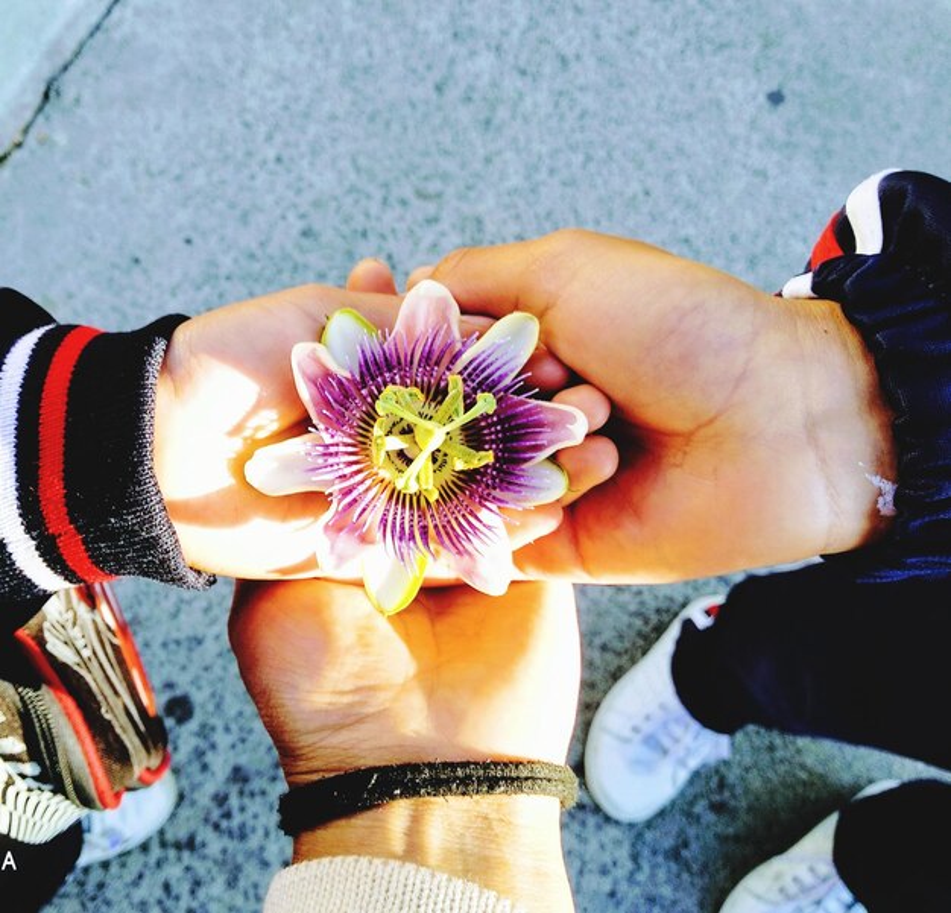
1. the white sneaker at pixel (649, 734) how wide
Tell me briefly.
Probably around 3.9 inches.
2. What's the camera depth reading for the white sneaker at pixel (649, 734)? Tell me briefly.
Its depth is about 41.5 inches.
